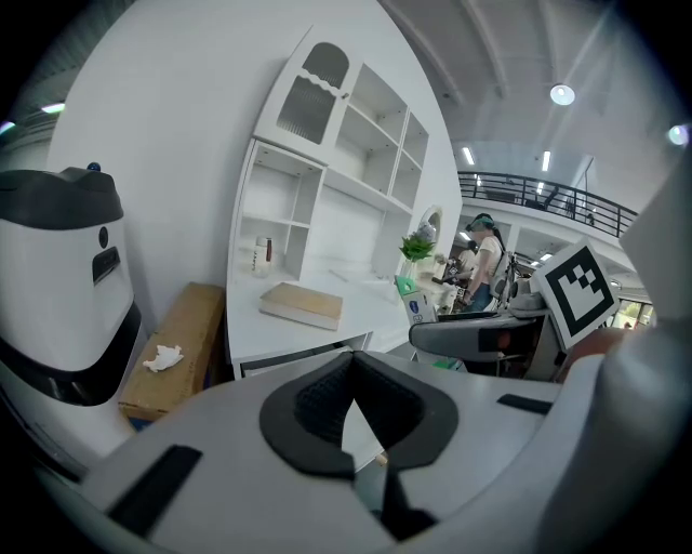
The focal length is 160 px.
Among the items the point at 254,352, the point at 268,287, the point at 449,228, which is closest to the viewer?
the point at 254,352

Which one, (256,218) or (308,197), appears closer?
(256,218)

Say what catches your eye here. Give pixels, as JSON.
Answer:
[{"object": "dark balcony railing", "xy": [541, 194]}]

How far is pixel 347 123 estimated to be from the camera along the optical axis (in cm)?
64.9

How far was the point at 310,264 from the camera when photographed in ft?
3.16

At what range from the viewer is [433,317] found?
15.7cm

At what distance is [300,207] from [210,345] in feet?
2.12

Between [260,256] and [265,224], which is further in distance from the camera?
[265,224]

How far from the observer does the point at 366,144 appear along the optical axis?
819 millimetres

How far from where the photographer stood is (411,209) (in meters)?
1.01

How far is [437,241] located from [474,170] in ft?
12.64

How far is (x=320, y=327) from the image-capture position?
421 mm

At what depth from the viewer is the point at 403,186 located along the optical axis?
1046 millimetres

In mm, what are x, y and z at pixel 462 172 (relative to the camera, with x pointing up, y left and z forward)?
(2980, -3259, 3680)

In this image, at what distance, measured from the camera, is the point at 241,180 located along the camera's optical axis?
0.42 meters

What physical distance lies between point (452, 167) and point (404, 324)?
7.644 feet

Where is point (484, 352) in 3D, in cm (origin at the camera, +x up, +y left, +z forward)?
(-6.0, -10.7, 9.9)

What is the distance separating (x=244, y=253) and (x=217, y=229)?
16.7 centimetres
